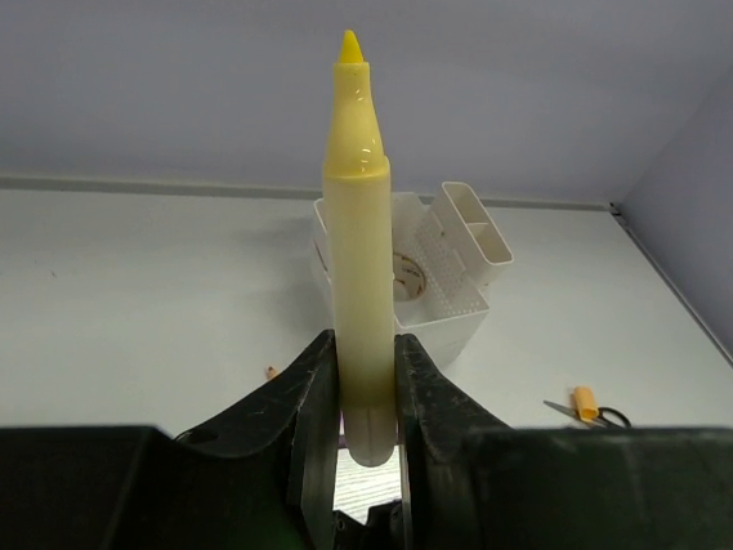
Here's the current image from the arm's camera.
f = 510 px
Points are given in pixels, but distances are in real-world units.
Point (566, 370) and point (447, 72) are 44 centimetres apart.
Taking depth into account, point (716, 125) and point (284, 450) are 103 centimetres apart.
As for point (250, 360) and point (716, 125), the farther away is point (716, 125).
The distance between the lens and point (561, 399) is 62 centimetres.
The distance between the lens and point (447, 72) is 70 centimetres.
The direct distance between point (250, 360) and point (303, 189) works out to 33 centimetres.
